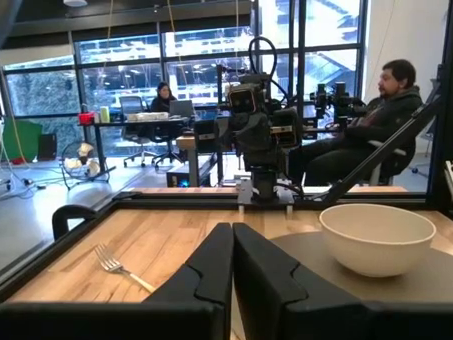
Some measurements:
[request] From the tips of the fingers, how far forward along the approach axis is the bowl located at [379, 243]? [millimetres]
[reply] 271 mm
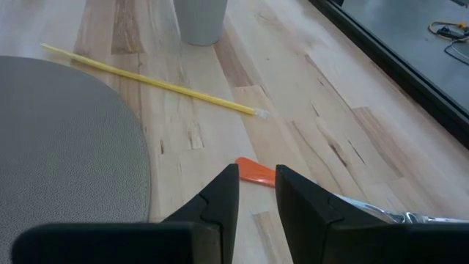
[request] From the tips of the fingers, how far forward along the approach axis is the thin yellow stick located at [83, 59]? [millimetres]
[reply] 192 mm
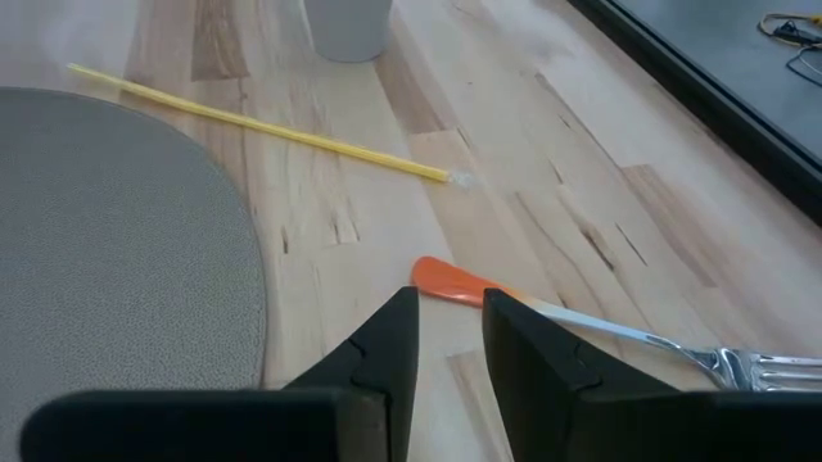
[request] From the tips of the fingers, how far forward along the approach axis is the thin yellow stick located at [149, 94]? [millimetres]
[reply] 189 mm
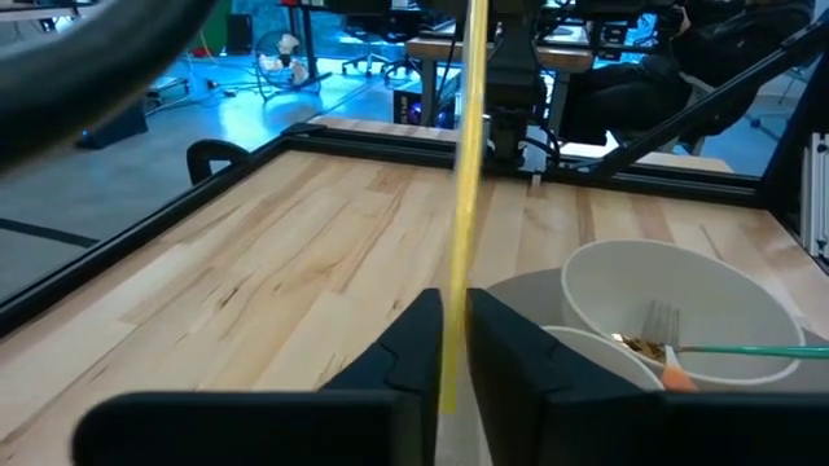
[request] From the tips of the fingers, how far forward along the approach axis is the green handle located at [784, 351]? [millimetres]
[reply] 117 mm
